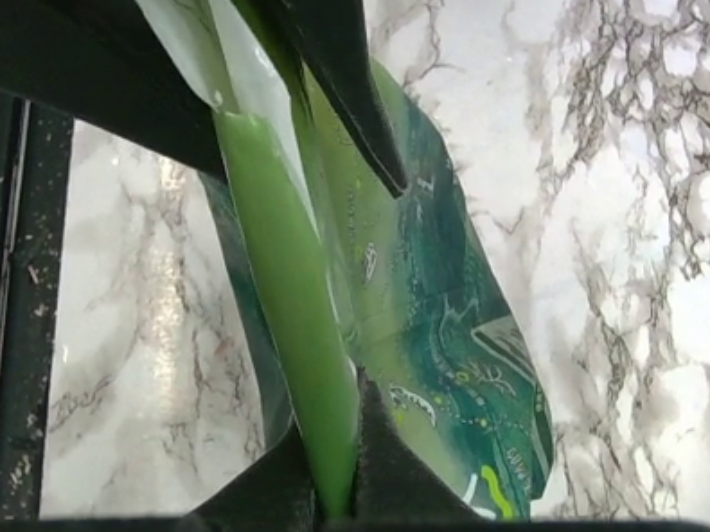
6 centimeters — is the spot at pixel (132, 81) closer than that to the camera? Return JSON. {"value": false}
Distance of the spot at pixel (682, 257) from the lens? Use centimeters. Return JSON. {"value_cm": 39.4}
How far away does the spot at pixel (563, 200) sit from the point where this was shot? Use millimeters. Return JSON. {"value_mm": 403}
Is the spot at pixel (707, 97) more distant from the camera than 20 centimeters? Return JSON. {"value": true}
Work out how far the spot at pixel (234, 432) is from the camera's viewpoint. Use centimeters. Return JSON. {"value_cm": 37.0}
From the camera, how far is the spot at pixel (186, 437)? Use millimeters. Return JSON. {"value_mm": 370}
